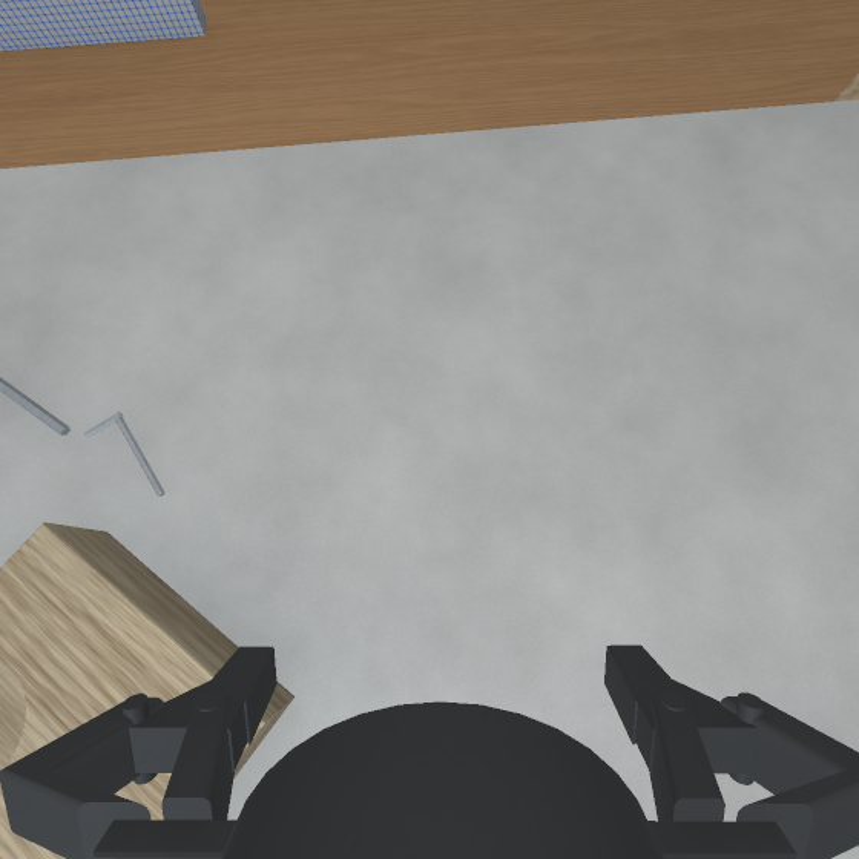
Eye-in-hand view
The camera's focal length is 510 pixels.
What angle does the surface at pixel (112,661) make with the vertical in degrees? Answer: 90
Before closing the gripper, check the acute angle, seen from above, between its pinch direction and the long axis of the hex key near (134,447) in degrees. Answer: 55
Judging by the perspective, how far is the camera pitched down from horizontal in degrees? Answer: 74
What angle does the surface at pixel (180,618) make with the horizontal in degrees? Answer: 90
